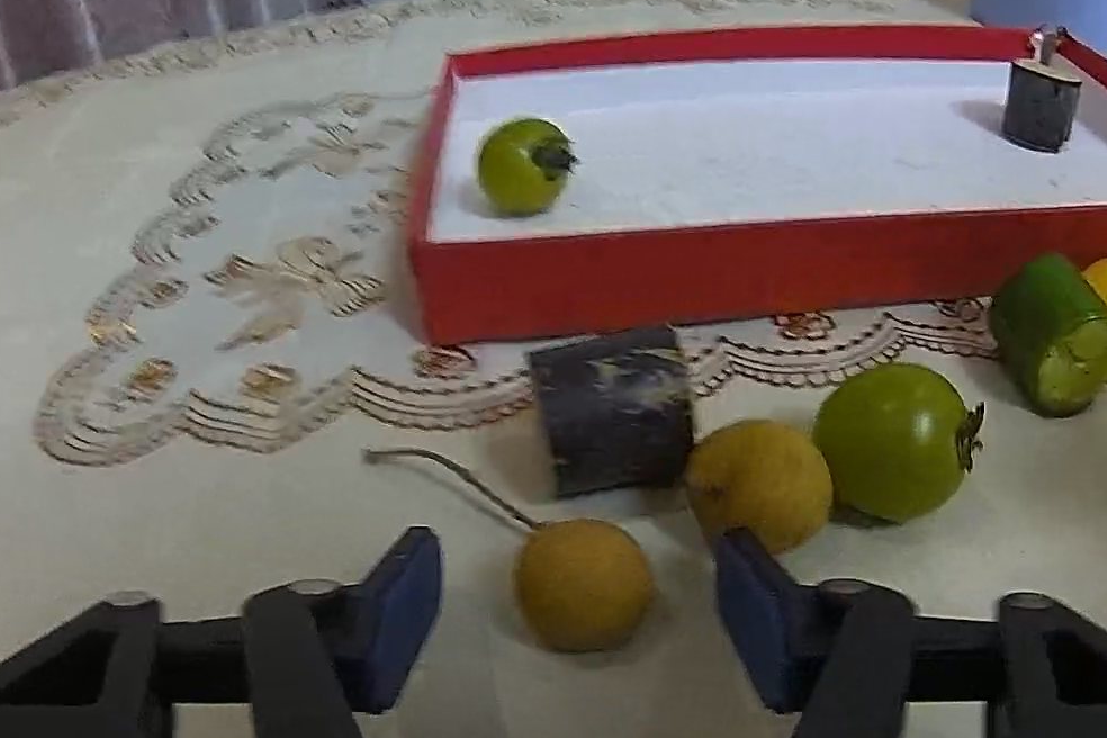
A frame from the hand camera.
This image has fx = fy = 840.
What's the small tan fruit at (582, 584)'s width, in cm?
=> about 2.6 centimetres
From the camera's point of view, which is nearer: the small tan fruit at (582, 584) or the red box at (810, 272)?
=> the small tan fruit
